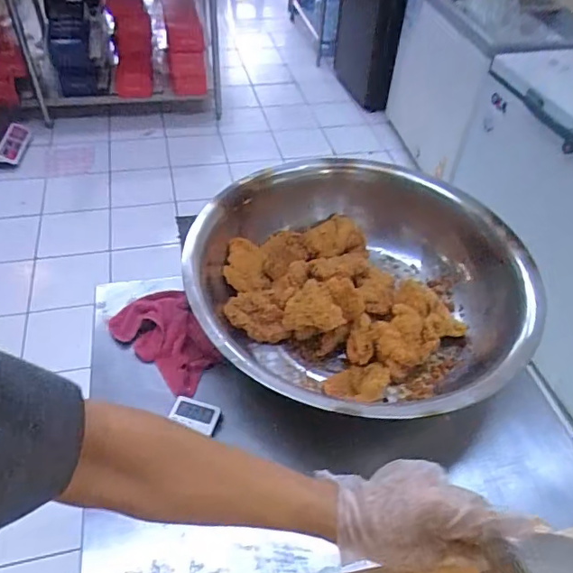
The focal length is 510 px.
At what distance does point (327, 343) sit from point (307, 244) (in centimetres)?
24.5

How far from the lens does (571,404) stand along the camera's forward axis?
197.9 cm

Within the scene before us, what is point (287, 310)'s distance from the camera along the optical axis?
34.19 inches

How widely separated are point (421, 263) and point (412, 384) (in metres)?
0.246

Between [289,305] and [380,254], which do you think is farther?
[380,254]

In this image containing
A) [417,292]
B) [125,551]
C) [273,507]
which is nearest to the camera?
[273,507]

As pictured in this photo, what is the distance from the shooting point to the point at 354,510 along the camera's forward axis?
45.4 cm

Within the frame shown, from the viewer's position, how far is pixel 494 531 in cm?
42.1

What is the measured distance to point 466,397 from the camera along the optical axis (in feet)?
2.116

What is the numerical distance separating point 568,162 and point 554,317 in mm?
615

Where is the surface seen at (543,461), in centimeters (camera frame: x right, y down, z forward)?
(39.1, 26.6, 77.2)

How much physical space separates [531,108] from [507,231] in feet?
3.506

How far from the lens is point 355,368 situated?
0.825m

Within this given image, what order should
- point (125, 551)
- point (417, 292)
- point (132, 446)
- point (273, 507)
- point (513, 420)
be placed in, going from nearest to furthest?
1. point (132, 446)
2. point (273, 507)
3. point (125, 551)
4. point (513, 420)
5. point (417, 292)

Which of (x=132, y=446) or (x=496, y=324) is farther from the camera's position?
(x=496, y=324)

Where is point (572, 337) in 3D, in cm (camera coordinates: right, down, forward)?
(110.0, 19.4, 195.3)

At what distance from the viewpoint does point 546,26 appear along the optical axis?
6.581 ft

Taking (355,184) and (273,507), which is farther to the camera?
(355,184)

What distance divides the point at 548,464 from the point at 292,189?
65.0 centimetres

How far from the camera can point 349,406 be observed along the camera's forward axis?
2.049ft

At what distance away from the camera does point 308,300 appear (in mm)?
851

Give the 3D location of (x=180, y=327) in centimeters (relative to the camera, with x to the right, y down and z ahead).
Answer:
(-17.9, 6.9, 87.0)

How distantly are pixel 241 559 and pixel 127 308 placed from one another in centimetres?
45.8
